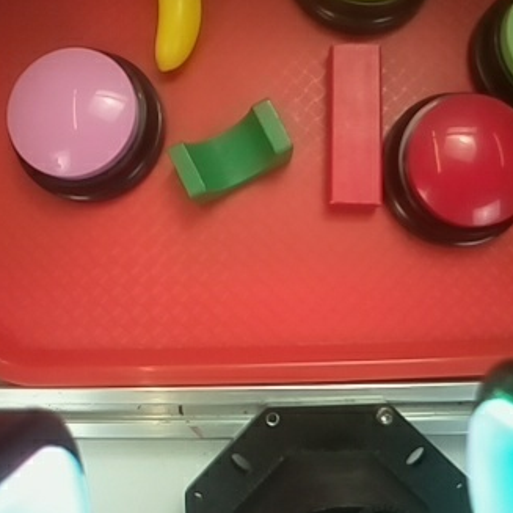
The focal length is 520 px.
Question: Someone behind the camera is looking at the red bar. Which way should they turn their head to see the green arch block at (229, 154), left or right?
A: right
B: left
Answer: B

Question: Which half of a mirrored copy of this photo contains the red bar, left or right?
A: left
B: right
Answer: A

Question: Suppose the green arch block at (229, 154) is rotated so it points at the red-domed button at (462, 163). Does it then point left or right in the camera's view?
A: left
B: right
Answer: B

Question: If the arm reached for the image centre instead of the pink-domed button at (80, 118), which way would it be off from the pink-domed button at (80, 118), left or right?
A: right
B: left
Answer: A

Question: Would someone who claims the pink-domed button at (80, 118) lies left of the image centre be mistaken?
A: yes
B: no
Answer: B

